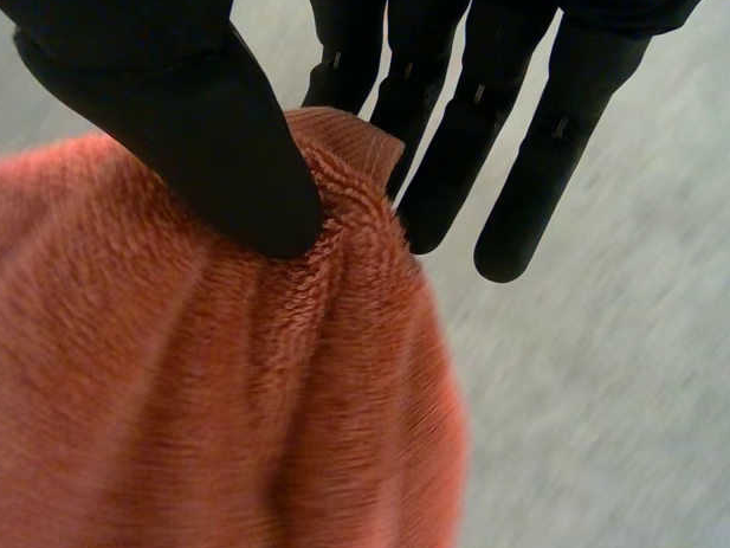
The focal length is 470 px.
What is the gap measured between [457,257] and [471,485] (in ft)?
0.847

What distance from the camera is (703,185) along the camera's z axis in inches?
21.37

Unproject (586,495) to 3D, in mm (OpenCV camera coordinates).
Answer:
(243, 243, 514)

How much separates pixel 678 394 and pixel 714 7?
0.468 meters

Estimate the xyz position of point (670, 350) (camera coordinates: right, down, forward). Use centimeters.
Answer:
(34.2, 8.6, 52.4)

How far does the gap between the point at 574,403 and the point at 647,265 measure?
0.179m

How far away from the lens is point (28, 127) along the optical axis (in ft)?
2.020

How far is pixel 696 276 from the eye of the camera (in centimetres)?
53.1

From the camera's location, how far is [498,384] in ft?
1.752

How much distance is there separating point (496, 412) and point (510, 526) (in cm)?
12.3

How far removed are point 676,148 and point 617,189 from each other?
0.284ft

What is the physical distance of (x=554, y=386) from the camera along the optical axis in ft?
1.737

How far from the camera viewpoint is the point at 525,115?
570 mm

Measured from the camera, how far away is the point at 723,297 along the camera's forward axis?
0.527m

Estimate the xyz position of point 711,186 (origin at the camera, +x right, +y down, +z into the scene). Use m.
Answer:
(0.403, -0.102, 0.542)

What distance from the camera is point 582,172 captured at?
555mm

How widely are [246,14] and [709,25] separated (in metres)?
0.581

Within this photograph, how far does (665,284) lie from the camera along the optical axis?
20.98 inches
